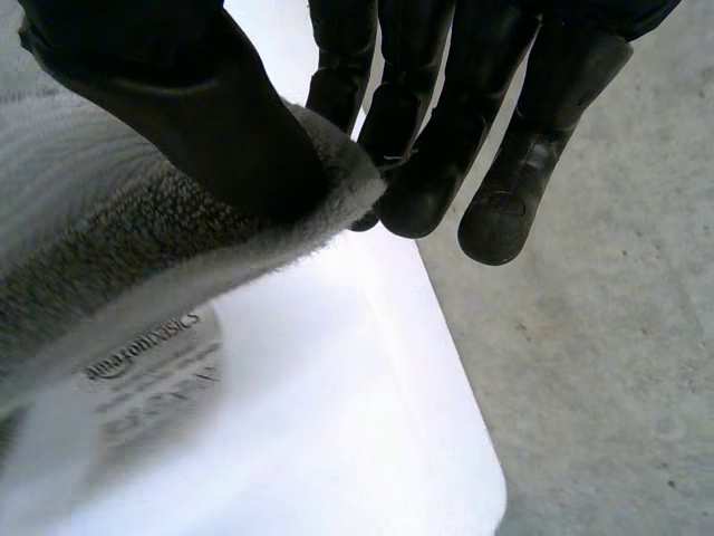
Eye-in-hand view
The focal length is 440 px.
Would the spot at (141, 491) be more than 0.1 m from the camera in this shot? yes
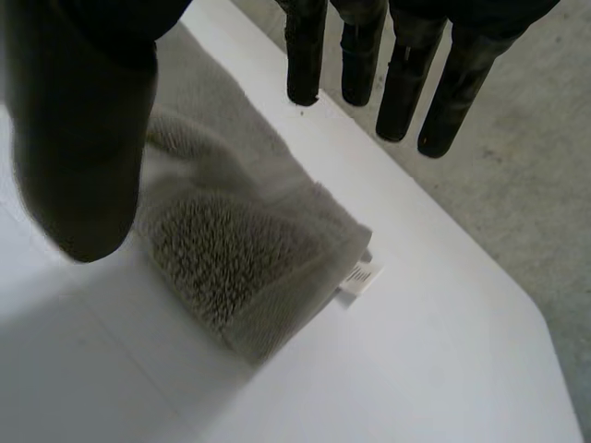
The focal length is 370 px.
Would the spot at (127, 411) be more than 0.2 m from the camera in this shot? no
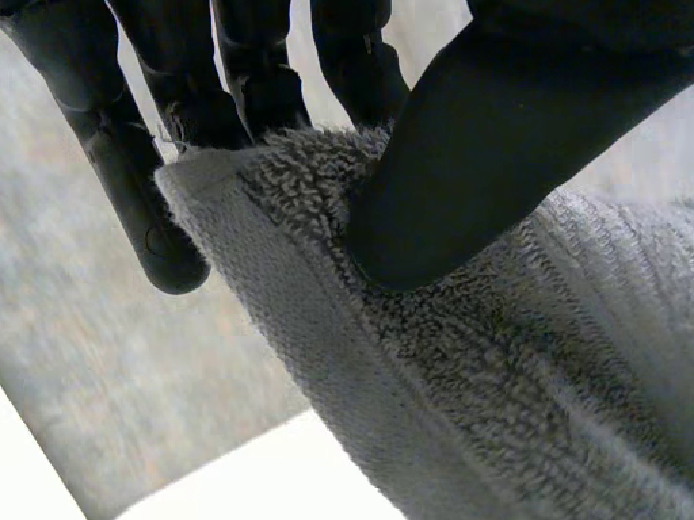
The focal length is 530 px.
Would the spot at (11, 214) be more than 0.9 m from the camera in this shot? no
